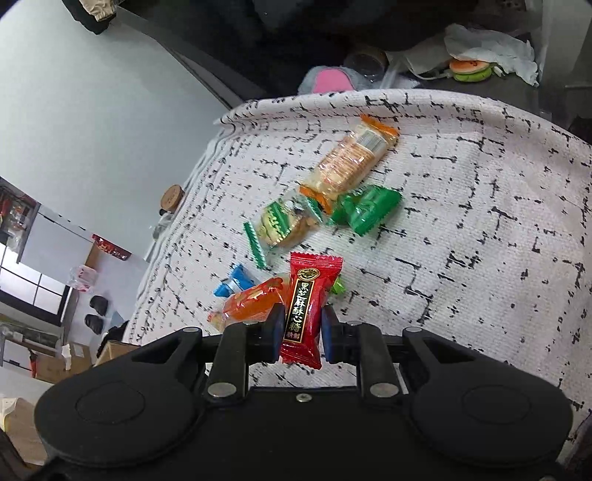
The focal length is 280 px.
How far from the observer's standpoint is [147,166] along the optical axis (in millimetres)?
1140

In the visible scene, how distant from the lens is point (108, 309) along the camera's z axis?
1456 millimetres

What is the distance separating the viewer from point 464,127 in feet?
0.632

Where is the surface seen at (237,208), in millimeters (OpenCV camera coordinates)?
(-83, -44, 339)

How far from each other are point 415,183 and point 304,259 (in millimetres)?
138

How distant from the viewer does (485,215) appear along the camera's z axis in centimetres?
17.7

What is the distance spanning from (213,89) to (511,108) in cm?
141.0

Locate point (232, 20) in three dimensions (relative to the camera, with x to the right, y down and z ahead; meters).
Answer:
(-0.097, -0.302, 0.274)

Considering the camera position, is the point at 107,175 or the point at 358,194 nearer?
the point at 358,194

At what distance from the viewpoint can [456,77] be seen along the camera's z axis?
0.880 feet

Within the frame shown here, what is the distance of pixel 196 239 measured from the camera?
359 mm

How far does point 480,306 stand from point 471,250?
42mm

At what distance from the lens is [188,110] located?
1187 millimetres

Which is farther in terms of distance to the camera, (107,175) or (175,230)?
(107,175)

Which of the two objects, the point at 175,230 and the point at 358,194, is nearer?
the point at 358,194

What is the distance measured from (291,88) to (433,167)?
21.9cm

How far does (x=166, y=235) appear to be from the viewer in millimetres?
426

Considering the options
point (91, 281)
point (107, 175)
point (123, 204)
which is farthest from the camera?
point (91, 281)

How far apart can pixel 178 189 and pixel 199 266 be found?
37.78 inches

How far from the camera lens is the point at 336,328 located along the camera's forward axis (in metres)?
0.099

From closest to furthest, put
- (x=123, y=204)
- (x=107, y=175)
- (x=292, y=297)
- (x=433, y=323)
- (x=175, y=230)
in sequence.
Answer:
1. (x=292, y=297)
2. (x=433, y=323)
3. (x=175, y=230)
4. (x=107, y=175)
5. (x=123, y=204)

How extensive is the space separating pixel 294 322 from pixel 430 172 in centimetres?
17.4

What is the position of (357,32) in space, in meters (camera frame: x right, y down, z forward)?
(0.060, -0.236, 0.239)
